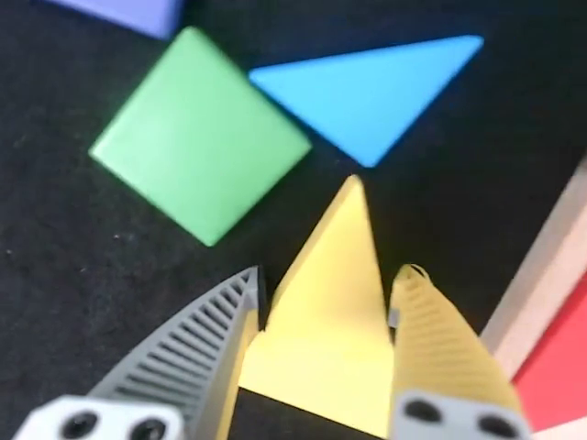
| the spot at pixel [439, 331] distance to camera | 96 millimetres |
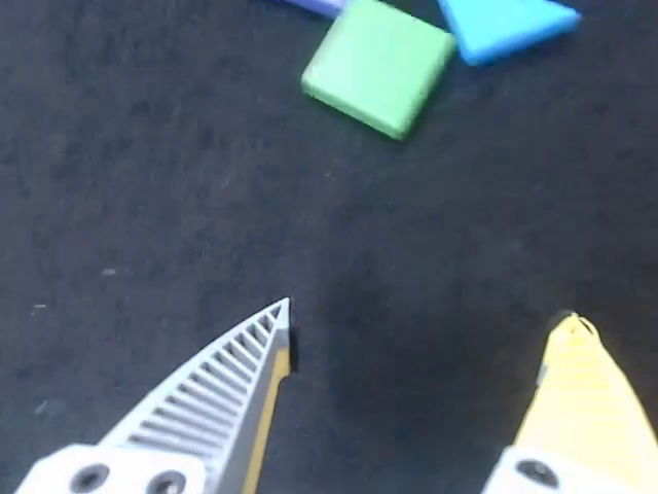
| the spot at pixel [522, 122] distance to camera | 145 millimetres |
